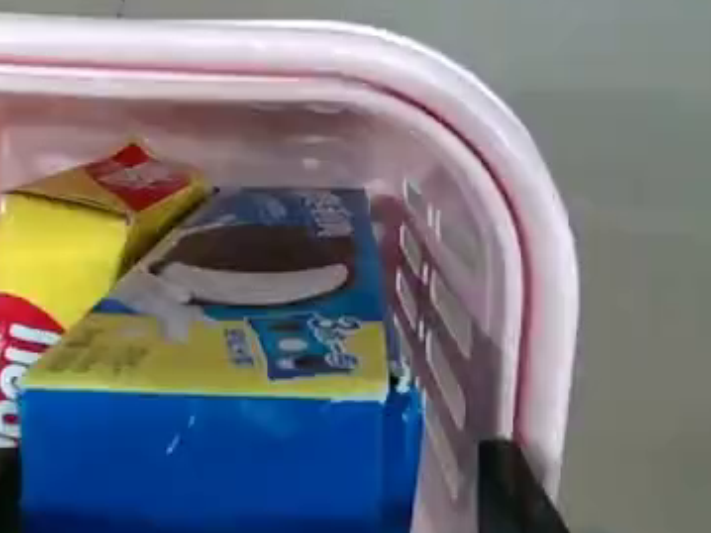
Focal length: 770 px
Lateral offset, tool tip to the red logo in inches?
left: 3
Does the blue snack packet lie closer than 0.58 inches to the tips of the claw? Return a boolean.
False
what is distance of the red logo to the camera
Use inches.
8
